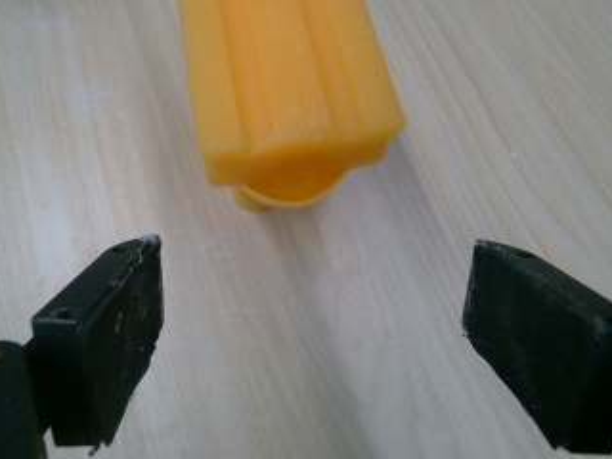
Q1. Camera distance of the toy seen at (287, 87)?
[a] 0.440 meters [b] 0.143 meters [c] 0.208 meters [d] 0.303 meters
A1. [b] 0.143 meters

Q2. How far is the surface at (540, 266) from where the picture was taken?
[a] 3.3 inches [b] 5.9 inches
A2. [a] 3.3 inches

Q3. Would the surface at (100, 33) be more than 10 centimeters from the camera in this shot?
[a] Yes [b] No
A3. [a] Yes

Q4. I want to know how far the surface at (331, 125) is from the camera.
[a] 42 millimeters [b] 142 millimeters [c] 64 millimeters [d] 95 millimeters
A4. [b] 142 millimeters

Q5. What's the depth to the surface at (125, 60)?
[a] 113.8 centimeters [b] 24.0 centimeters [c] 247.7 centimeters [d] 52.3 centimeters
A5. [b] 24.0 centimeters

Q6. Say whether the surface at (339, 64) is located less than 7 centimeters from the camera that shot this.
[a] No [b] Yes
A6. [a] No

